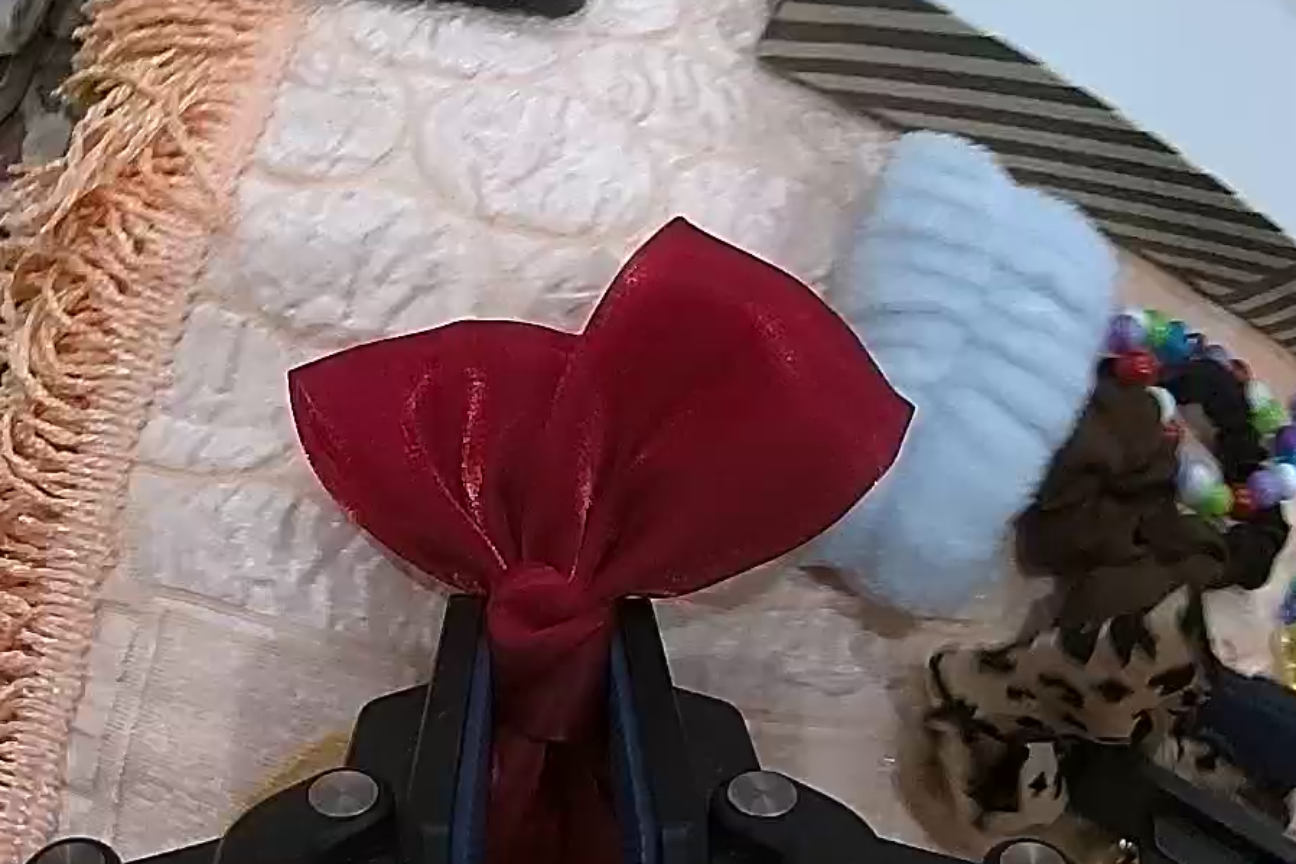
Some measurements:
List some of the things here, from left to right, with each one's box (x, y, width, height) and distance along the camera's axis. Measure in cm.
leopard print scrunchie: [925, 590, 287, 242]; 12.6 cm
dark brown scrunchie: [1017, 359, 272, 268]; 14.4 cm

